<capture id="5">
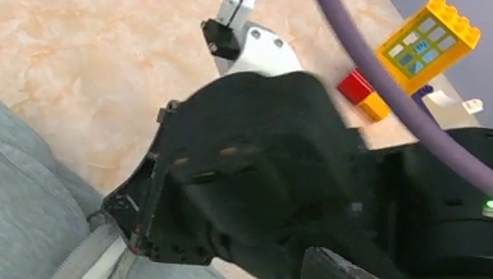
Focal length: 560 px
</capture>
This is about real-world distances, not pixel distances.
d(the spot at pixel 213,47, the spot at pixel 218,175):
14.3 centimeters
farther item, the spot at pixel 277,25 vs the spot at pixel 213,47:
The spot at pixel 277,25
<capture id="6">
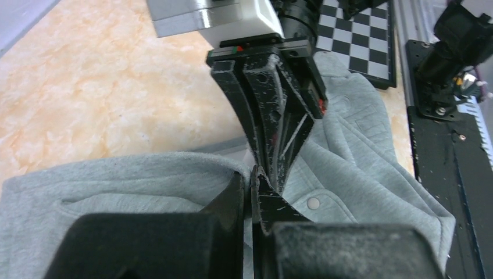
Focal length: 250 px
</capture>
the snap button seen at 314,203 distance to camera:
31.5 centimeters
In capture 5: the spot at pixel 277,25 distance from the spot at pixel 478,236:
51.1 centimeters
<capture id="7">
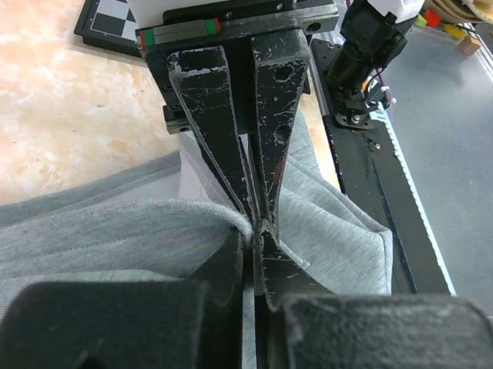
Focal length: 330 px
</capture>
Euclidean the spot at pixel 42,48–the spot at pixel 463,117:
71.7 centimeters
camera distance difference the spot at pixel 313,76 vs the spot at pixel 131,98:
15.0 centimeters
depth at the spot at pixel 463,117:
64.6 centimeters
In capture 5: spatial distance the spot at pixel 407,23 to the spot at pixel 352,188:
44.7 centimeters
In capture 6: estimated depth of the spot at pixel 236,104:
19.8 centimeters
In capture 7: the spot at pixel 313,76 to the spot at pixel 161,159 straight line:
31.9 centimeters
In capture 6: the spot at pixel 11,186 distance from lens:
26.5 centimeters
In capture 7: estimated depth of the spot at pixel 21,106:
34.4 centimeters
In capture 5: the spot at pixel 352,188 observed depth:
22.7 centimeters
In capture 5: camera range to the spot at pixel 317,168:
21.1 centimeters
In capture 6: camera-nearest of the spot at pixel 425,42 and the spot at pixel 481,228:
The spot at pixel 481,228
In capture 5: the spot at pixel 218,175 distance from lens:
21.2 centimeters
